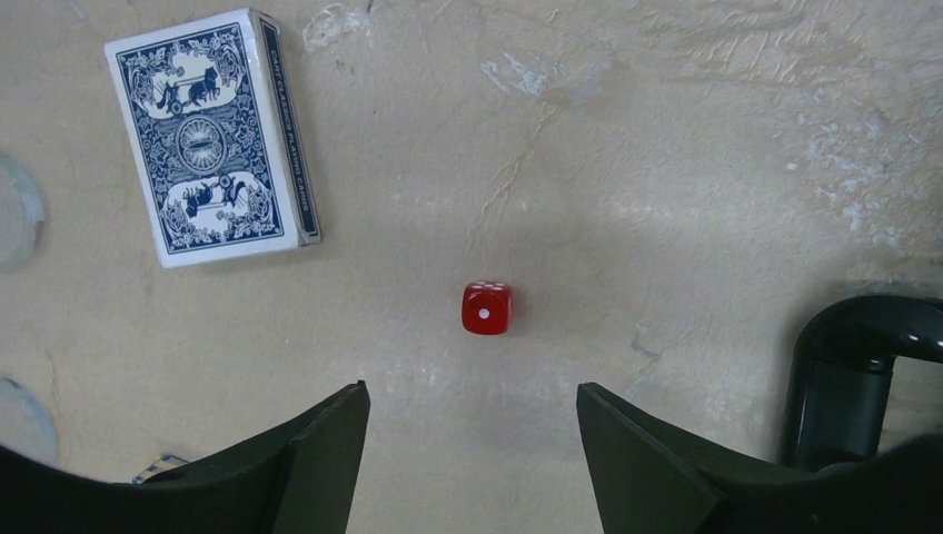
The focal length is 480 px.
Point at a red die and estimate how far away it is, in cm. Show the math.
Position in the image: (486, 303)
Endpoints: (485, 334), (487, 282)
Size in the image = √((487 − 485)² + (334 − 282)²) = 52 px
Actual size ≈ 2.0 cm
Depth = focal length × actual size ÷ size in the image = 480 × 2.0 ÷ 52 = 18.5 cm
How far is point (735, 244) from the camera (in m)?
0.18
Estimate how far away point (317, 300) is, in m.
0.21
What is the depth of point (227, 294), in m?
0.22
